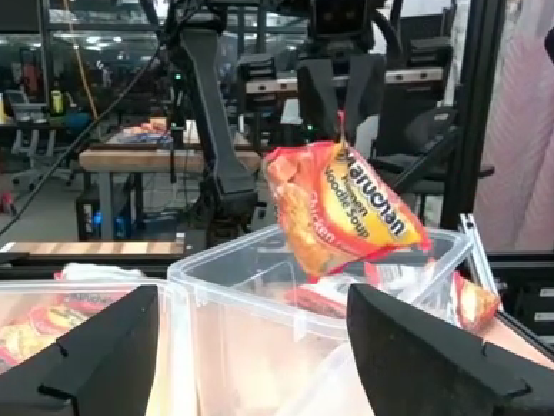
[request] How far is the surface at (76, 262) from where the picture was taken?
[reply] That's 72.2 centimeters.
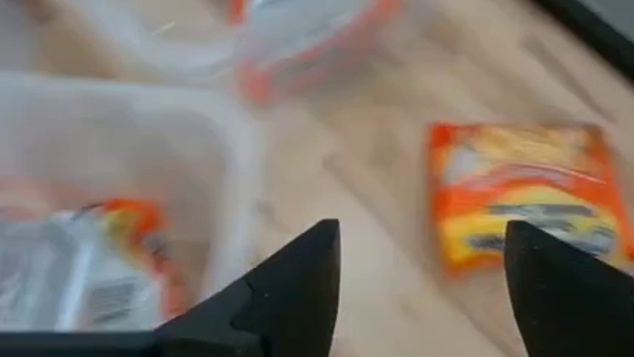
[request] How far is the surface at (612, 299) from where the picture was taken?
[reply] That's 6.5 centimeters.
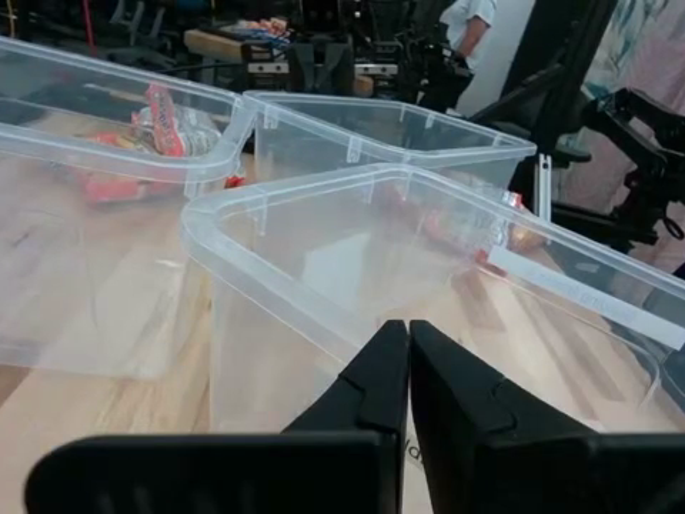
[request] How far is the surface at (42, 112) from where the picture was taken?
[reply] That's 37.6 centimeters.
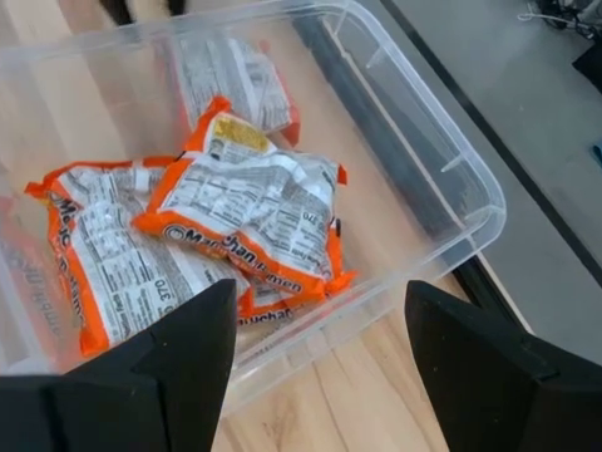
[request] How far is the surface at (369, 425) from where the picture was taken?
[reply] That's 31.0 centimeters.
